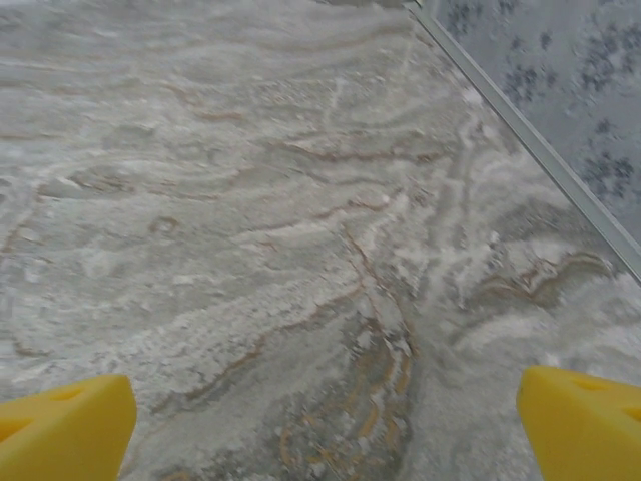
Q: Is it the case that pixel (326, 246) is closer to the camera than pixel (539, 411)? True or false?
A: False
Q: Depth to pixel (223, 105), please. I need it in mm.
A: 265 mm
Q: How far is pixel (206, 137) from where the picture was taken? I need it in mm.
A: 247 mm
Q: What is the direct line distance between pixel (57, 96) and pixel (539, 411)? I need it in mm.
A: 317 mm
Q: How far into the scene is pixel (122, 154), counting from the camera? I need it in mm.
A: 234 mm
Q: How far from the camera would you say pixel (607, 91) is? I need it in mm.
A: 287 mm
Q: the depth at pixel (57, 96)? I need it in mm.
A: 262 mm
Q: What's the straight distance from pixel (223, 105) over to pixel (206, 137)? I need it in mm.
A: 33 mm
